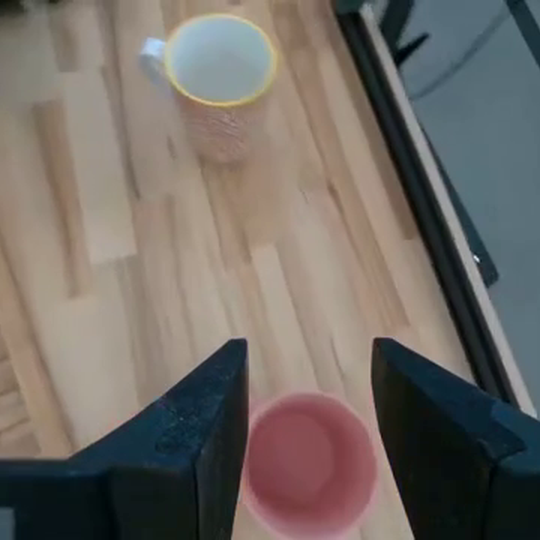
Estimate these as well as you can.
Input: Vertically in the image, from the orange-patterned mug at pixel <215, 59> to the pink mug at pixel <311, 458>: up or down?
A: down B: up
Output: A
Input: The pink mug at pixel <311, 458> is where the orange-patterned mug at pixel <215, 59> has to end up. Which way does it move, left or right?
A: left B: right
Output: B
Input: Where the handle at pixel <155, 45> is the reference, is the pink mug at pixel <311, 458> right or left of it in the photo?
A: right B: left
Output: A
